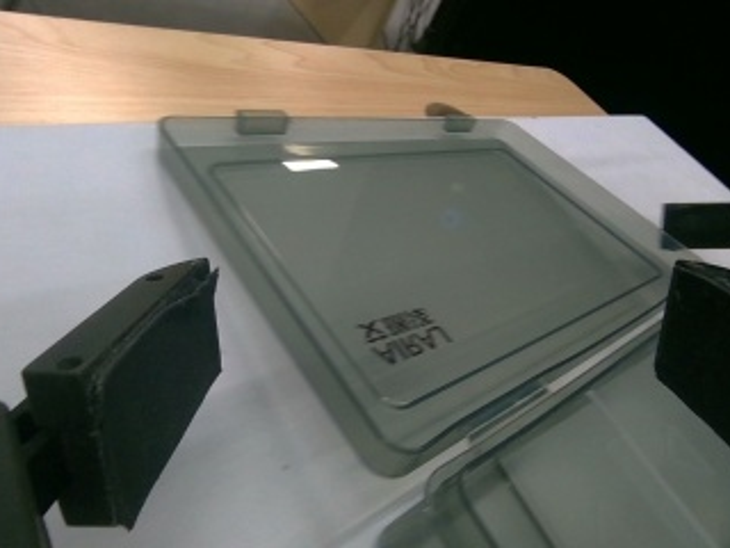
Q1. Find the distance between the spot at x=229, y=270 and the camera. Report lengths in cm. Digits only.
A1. 15.2

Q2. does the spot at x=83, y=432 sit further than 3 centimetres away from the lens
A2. Yes.

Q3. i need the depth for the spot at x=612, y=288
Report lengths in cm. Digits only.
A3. 22.5

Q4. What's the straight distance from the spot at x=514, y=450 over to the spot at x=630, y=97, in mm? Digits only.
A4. 990

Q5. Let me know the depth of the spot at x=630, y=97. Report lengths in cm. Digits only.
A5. 92.5

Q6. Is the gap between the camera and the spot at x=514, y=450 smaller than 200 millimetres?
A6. Yes.

